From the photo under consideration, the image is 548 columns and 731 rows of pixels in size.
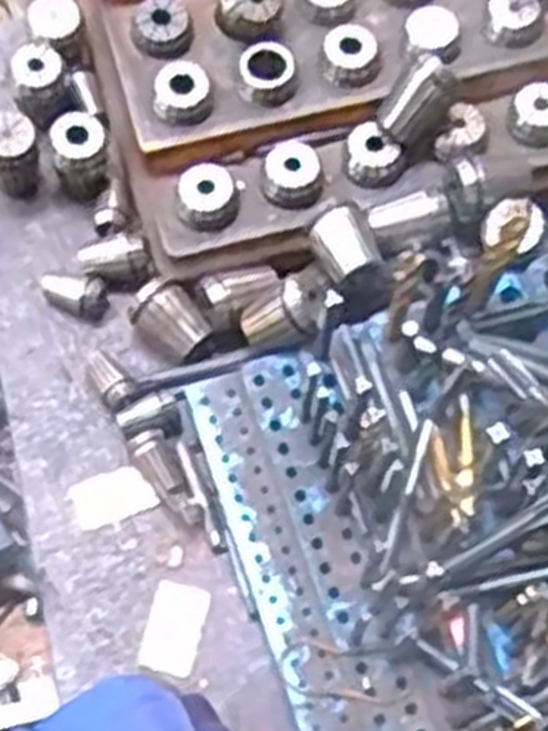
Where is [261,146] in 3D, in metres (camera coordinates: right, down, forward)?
(-0.007, -0.111, 0.620)

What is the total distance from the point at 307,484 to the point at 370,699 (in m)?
0.111

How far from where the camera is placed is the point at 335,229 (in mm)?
590

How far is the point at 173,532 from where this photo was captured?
1.874 feet

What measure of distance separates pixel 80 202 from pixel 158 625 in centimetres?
23.7

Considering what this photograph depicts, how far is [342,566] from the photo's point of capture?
54.6cm

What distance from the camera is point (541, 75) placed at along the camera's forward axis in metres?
0.635

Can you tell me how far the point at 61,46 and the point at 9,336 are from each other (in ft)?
0.524

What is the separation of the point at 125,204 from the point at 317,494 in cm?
19.2

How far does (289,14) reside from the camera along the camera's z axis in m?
0.641

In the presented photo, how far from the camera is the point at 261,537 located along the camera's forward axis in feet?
1.832

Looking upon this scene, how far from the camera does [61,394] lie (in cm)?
59.8

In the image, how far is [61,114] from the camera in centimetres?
63.2

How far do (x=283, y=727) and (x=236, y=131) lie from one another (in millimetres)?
305

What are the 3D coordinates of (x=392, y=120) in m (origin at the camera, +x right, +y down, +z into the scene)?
(0.060, -0.120, 0.604)

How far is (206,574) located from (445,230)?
21.2cm

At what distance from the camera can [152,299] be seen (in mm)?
597

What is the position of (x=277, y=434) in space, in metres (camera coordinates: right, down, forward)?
(0.002, 0.035, 0.573)
